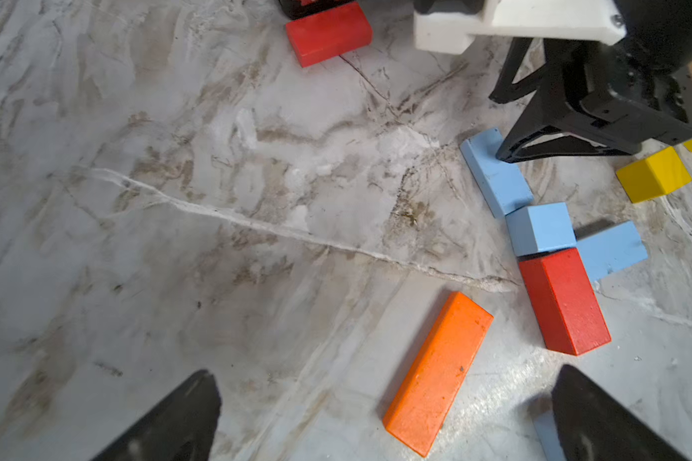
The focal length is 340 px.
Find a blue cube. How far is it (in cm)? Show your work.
Position in the image: (498, 176)
Endpoints: (477, 134), (515, 209)
Span in pixels = √((515 − 477)² + (209 − 134)²) = 84 px
True span ≈ 5.9 cm
Depth = focal length × true span ÷ span in pixels = 340 × 5.9 ÷ 84 = 23.9 cm
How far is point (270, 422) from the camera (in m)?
0.199
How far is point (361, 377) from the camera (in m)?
0.213
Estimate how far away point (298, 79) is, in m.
0.259
